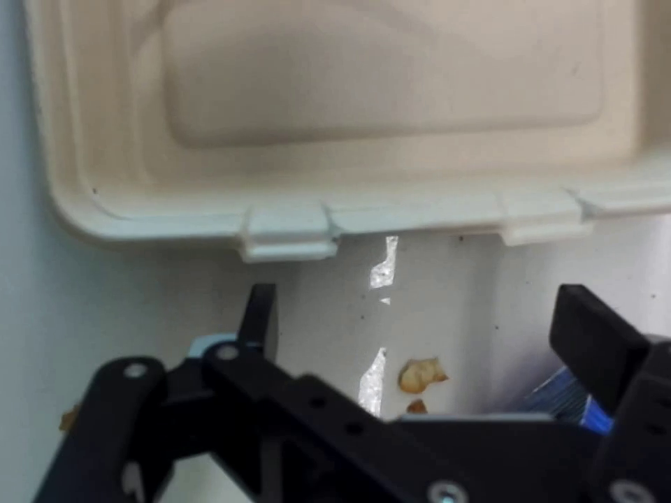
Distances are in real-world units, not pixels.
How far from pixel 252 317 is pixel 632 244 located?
16.2 centimetres

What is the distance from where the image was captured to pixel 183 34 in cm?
18.6

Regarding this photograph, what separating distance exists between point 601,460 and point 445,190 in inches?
5.30

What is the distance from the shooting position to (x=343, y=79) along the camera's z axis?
0.635 feet

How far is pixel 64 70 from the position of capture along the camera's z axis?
0.595ft

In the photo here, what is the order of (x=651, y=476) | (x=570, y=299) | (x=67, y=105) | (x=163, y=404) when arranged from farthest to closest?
1. (x=67, y=105)
2. (x=570, y=299)
3. (x=163, y=404)
4. (x=651, y=476)

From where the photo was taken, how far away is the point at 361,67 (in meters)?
0.194

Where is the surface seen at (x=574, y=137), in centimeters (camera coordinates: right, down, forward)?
(9.4, -4.5, 20.6)

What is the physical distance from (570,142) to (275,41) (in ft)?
0.397

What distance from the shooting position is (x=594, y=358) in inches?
5.46

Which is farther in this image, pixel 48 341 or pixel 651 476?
pixel 48 341

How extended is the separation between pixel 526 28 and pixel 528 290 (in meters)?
0.102

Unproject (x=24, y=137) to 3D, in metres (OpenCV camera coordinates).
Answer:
(-0.112, -0.041, 0.181)

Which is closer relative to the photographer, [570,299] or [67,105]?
[570,299]

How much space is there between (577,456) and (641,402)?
0.054ft

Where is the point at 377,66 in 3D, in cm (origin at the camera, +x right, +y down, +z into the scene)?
(1.6, -7.0, 19.5)

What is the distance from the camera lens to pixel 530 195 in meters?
0.200

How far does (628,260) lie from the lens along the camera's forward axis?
0.211 m

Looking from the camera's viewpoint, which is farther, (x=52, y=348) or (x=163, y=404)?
(x=52, y=348)

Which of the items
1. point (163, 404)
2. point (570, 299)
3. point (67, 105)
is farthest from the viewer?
point (67, 105)

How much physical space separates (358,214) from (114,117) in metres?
0.095

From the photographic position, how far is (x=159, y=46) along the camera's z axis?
0.185 metres

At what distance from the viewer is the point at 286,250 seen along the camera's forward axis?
16.9 centimetres
